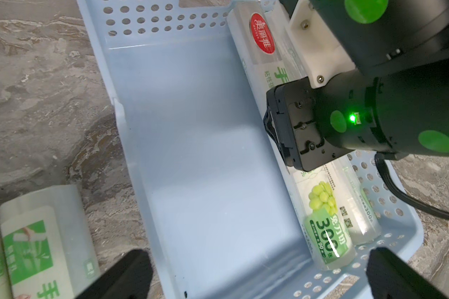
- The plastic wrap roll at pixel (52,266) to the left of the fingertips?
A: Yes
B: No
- A
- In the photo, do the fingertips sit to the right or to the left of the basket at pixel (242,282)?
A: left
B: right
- B
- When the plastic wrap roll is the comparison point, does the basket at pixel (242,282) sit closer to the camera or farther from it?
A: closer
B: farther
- B
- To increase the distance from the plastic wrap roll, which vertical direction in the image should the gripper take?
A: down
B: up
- B
